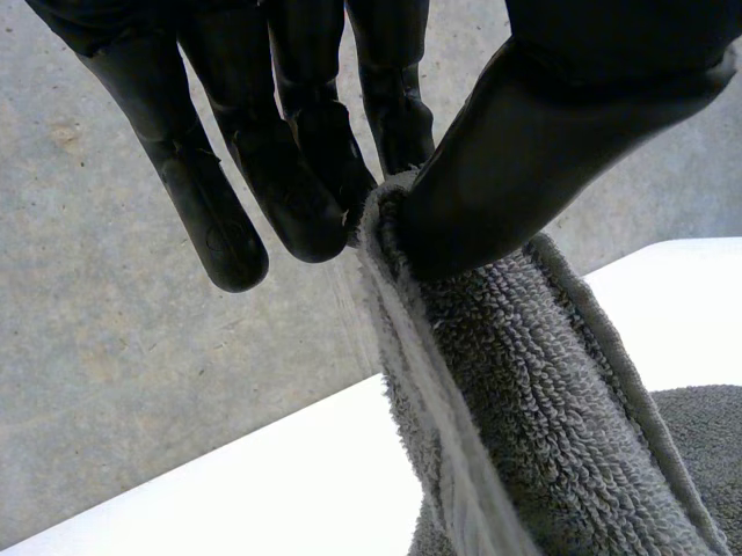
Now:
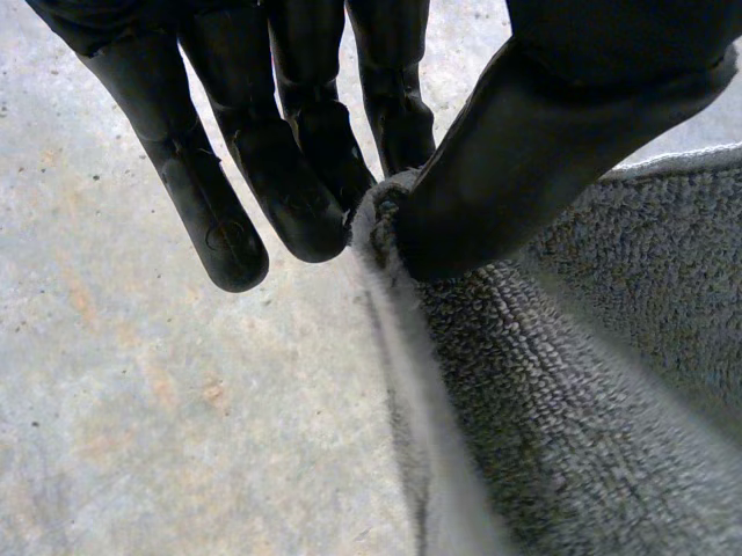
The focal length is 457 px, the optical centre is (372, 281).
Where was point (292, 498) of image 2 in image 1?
[72, 219]
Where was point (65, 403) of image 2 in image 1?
out of view
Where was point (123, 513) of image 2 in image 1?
out of view
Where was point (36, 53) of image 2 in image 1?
out of view
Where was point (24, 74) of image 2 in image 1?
out of view
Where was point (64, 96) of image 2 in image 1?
out of view
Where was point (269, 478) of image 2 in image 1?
[40, 190]
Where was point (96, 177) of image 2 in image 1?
out of view
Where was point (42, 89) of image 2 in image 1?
out of view
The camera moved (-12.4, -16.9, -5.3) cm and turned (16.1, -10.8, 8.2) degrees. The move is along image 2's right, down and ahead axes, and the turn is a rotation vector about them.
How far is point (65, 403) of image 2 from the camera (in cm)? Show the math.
Same point in image 1: out of view, so can't triangulate
Depth by eye ~ 55.0 cm
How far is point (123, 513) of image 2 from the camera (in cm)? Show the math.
Same point in image 1: out of view, so can't triangulate
Depth by eye ~ 54.3 cm
